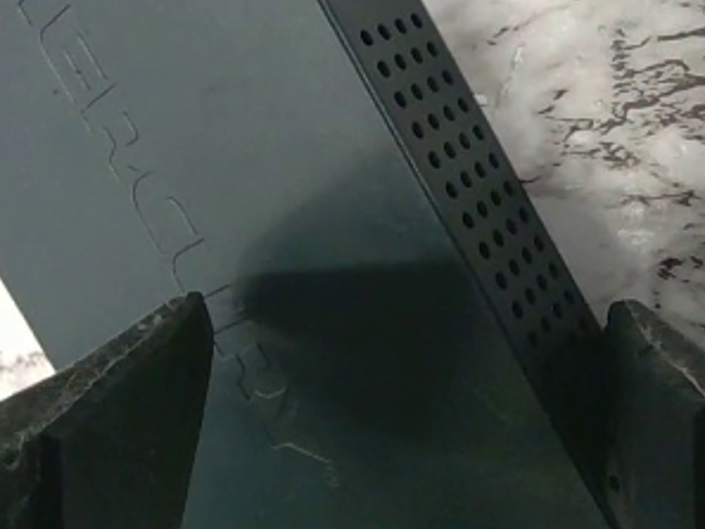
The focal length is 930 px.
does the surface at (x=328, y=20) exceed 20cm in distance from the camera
no

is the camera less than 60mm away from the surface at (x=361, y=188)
no

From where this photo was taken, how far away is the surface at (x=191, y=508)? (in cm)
18.5cm

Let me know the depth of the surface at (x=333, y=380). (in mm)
153mm

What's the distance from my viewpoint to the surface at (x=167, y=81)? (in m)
0.149m

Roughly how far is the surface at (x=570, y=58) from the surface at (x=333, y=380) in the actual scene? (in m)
0.063m

